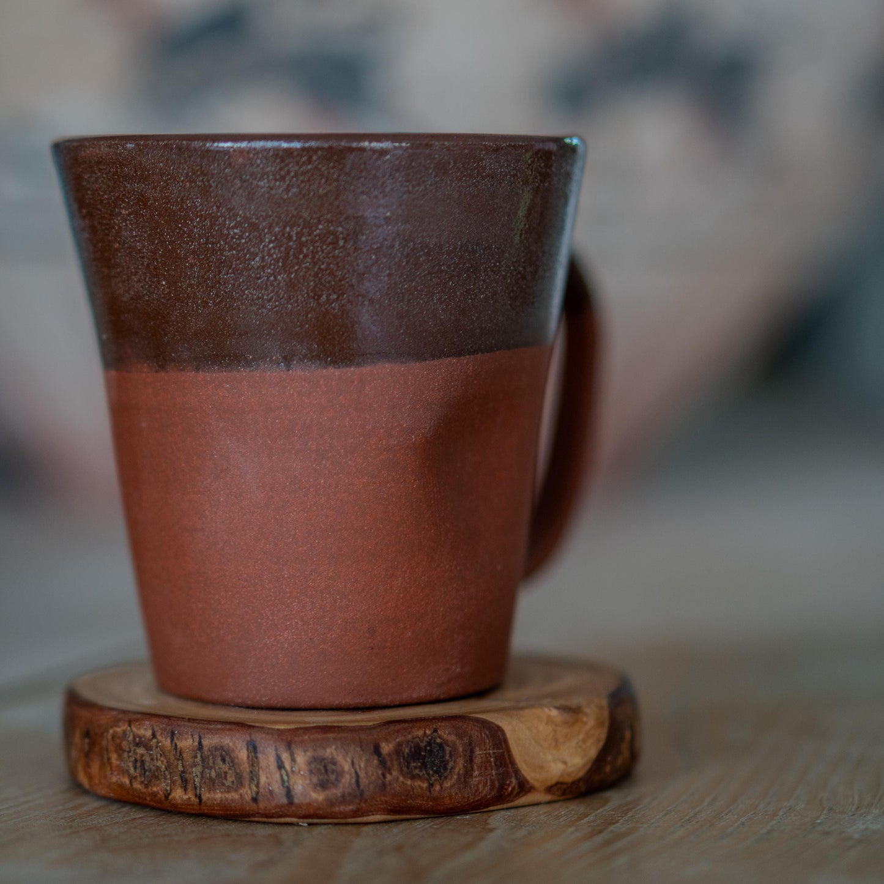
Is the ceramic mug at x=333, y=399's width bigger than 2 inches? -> yes
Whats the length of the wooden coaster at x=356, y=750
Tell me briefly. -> Estimated 3.9 inches.
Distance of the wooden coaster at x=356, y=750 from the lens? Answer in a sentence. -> It's roughly 12.8 inches from the lens.
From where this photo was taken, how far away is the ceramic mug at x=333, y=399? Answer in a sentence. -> I'd estimate 13.2 inches.
